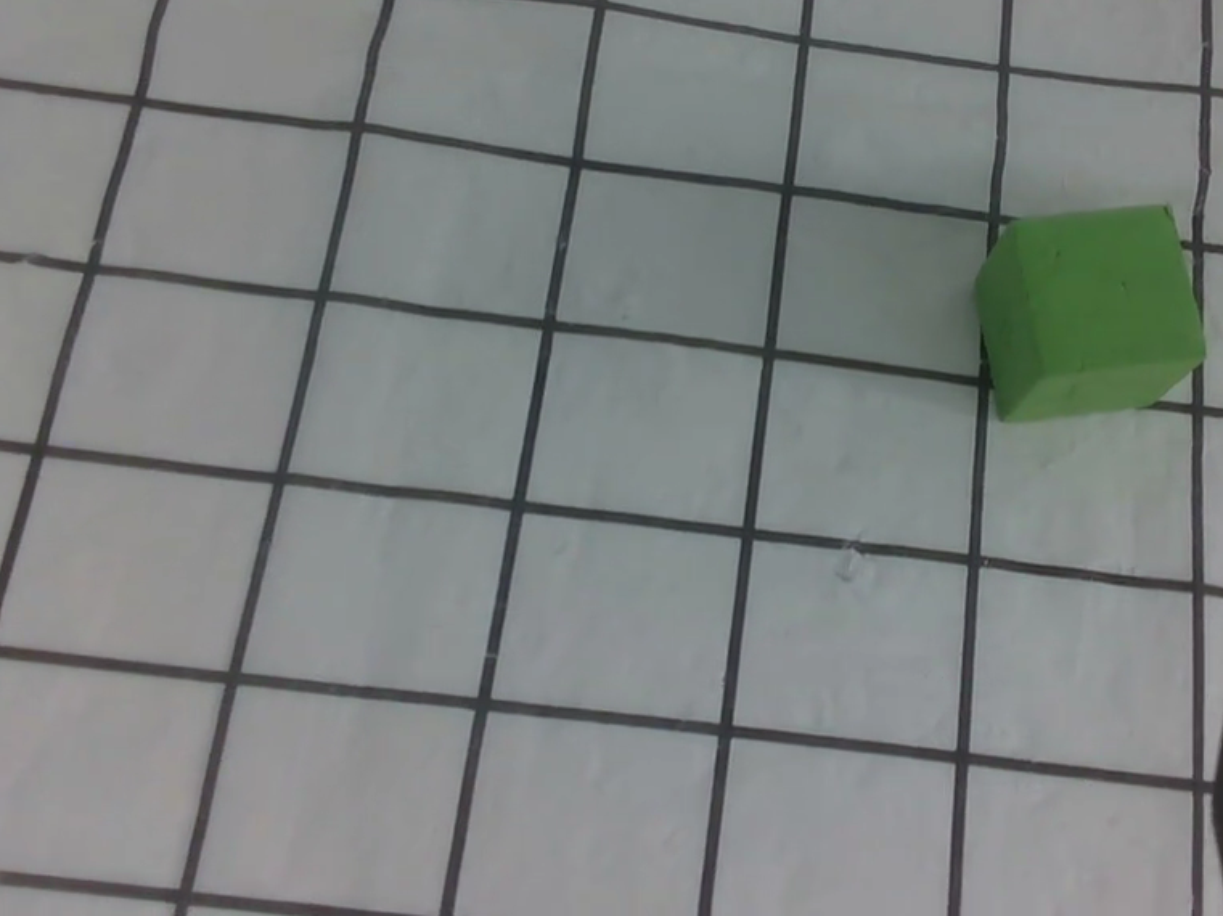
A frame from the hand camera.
Planning a pinch grasp: is the green cube narrower than the 20 mm finger gap? True or false?

false

Work out how far the green cube is from the camera's viewpoint. (in mm) A rough figure will do. Leave out the unit.

287

